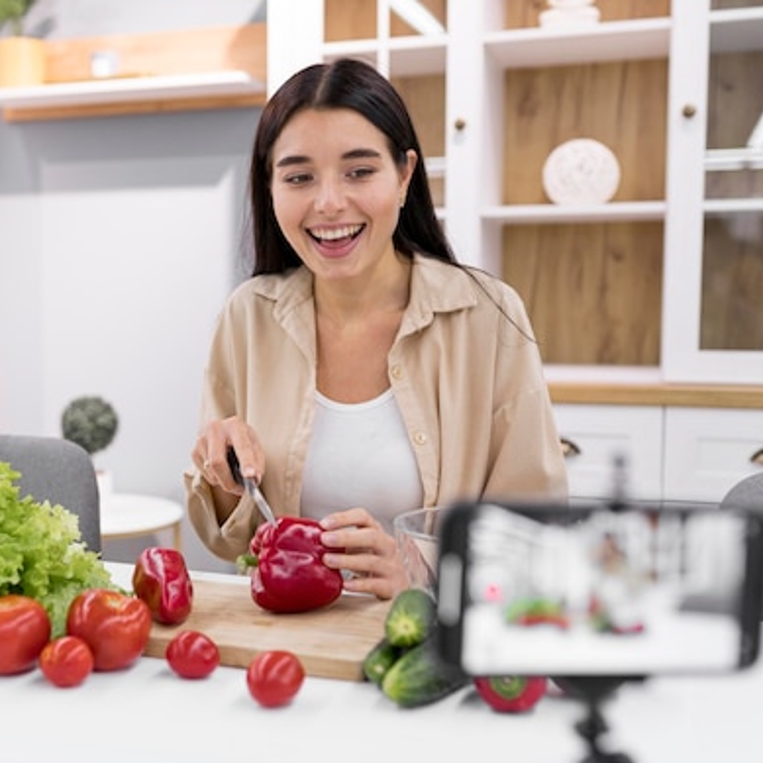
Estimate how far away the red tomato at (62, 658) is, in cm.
103.1
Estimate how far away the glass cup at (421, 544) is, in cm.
111.7
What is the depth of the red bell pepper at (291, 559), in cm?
120.9
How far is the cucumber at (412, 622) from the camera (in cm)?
99.5
